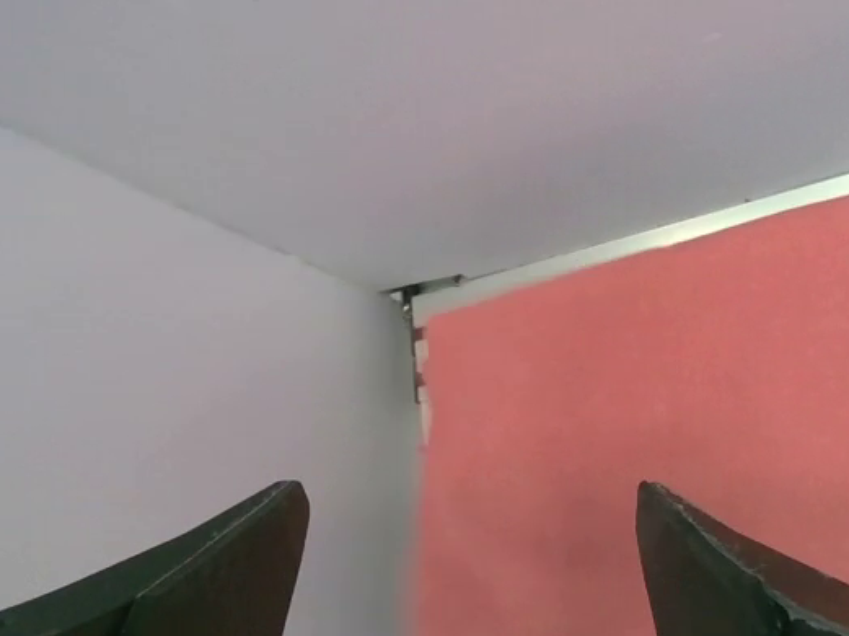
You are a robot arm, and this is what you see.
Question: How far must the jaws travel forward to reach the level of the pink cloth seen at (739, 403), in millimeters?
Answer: 90

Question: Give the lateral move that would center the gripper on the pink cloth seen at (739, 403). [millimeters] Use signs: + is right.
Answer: 106

